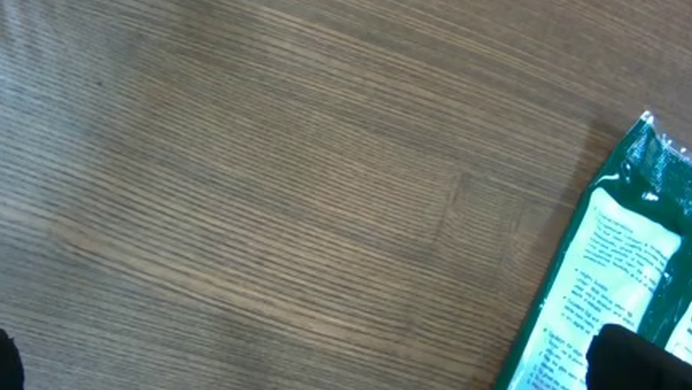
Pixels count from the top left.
Input: Work out how far left or right the packet is from the claw.
Output: 18.4 cm to the right.
Input: Determine the axial distance between the fingertips and the packet.
Output: About 14.7 cm.
